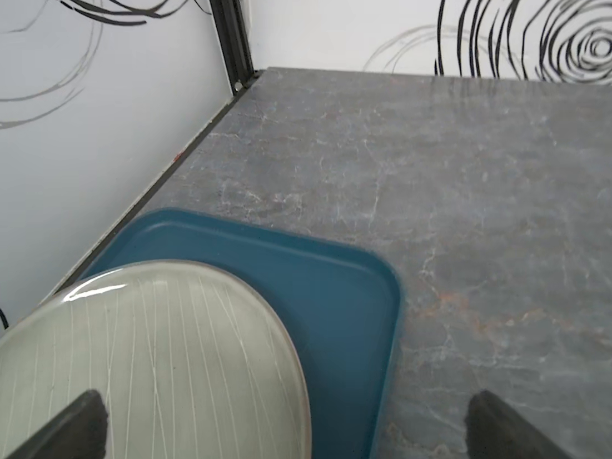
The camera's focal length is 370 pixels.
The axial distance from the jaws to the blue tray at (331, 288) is 0.130 metres.
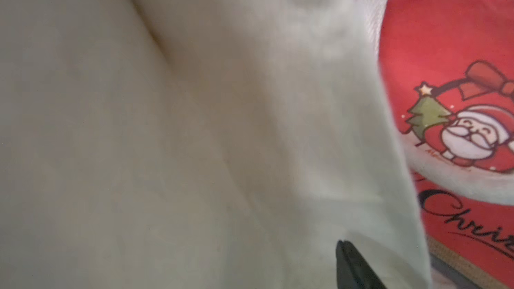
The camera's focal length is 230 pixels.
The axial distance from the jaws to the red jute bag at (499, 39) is 0.070 metres.
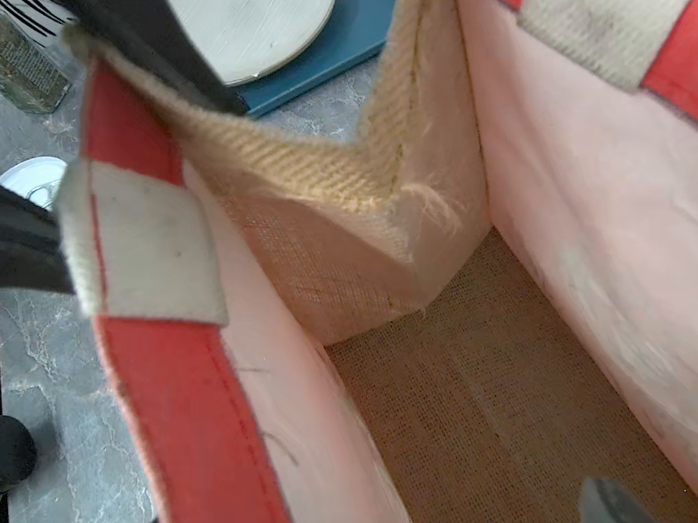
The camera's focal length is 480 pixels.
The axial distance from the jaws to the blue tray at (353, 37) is 0.413 metres.
